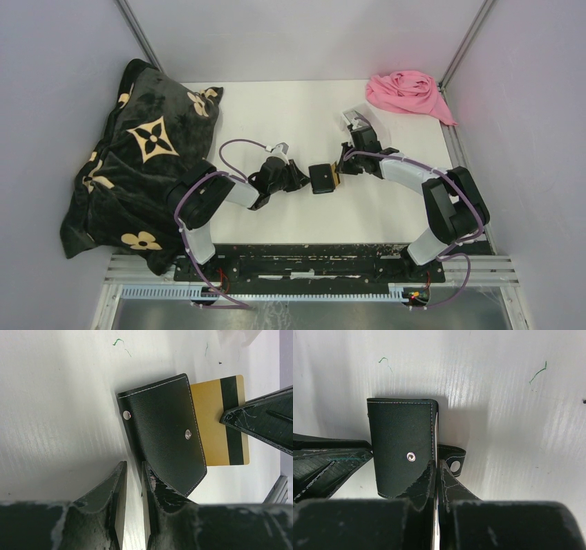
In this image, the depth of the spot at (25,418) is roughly 10.1cm.
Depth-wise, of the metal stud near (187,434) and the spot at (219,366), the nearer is the metal stud near (187,434).
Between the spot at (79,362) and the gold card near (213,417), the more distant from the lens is the gold card near (213,417).
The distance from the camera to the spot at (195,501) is 23.1cm.
